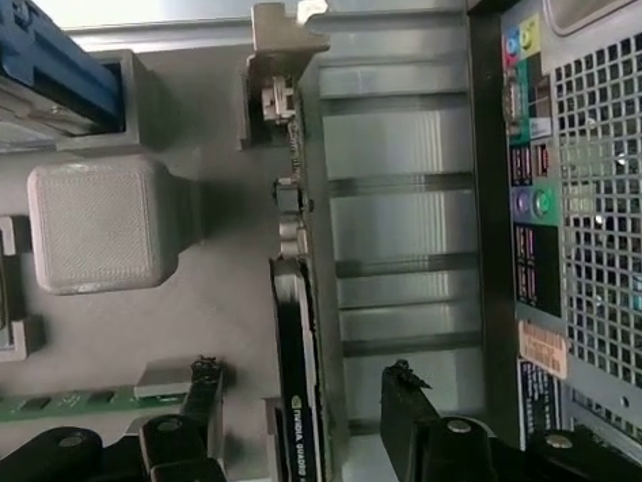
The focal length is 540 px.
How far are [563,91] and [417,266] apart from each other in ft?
0.344

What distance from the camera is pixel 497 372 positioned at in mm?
263

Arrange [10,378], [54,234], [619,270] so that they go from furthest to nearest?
[10,378], [619,270], [54,234]

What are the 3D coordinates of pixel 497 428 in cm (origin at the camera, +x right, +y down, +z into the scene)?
(8.4, 9.0, 26.6)

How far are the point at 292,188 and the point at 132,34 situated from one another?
5.07 inches

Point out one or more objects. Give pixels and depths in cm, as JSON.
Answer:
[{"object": "gpu", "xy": [295, 418], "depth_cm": 18.6}]

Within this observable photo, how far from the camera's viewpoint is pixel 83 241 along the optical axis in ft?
0.357

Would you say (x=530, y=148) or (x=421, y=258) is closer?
(x=530, y=148)

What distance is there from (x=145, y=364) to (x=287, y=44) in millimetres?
179

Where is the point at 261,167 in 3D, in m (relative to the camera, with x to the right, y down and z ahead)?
(-0.029, -0.035, 0.251)

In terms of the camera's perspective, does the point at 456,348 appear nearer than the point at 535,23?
No

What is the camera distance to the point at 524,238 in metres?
0.245

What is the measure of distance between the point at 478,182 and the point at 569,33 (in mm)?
75

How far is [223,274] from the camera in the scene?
0.254 metres

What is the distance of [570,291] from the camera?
0.214 meters

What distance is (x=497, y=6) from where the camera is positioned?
0.769 feet

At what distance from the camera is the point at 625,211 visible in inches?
7.11

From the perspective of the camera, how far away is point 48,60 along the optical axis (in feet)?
0.451
